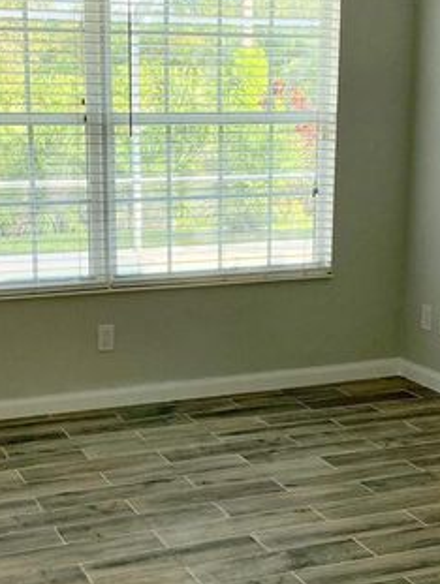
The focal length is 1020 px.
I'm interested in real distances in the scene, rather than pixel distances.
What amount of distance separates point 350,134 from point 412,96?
0.39m

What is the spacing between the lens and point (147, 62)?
459 cm

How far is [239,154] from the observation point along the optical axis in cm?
486

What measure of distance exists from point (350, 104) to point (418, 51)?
1.47 ft

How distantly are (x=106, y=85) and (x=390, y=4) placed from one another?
152cm

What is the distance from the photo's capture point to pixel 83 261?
4626 millimetres

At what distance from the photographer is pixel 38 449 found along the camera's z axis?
4.17 metres

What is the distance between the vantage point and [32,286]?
4.54m

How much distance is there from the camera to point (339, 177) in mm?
5094

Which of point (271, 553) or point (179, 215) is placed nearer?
point (271, 553)

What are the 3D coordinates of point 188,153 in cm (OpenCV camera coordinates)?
(-15, -64, 474)

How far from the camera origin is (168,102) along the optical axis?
4.66 meters

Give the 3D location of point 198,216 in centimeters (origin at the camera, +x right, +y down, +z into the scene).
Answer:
(-10, -35, 481)

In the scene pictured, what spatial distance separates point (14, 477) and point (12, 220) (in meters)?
1.20

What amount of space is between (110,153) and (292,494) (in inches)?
70.2

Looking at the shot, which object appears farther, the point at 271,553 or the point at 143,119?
the point at 143,119

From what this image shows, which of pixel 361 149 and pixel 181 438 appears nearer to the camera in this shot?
pixel 181 438

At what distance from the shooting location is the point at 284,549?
129 inches

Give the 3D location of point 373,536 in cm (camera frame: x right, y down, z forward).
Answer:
(51, 81, 338)

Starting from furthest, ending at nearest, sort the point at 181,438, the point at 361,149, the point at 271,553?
the point at 361,149 → the point at 181,438 → the point at 271,553

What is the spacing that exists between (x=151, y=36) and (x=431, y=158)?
4.97ft

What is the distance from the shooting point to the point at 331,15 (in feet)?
16.3

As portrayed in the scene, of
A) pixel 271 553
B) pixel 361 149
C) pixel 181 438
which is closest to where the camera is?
pixel 271 553
